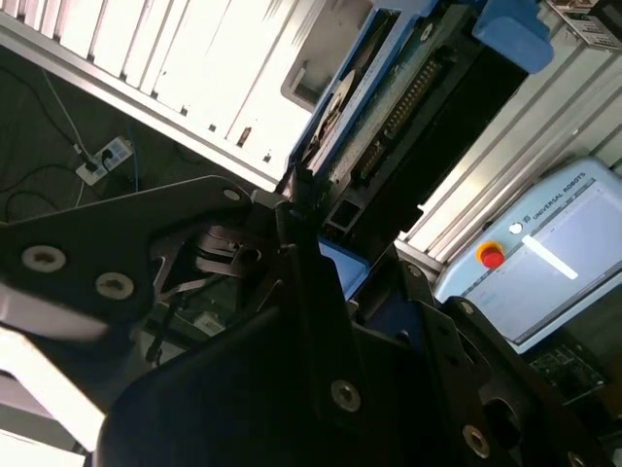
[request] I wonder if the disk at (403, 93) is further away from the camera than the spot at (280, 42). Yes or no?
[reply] No
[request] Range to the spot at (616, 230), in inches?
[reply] 20.8 in
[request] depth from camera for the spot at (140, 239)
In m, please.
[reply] 0.080 m
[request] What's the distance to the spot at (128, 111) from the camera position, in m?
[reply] 0.486 m
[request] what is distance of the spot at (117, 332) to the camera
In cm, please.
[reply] 6.3 cm
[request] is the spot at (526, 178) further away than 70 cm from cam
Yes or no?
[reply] No
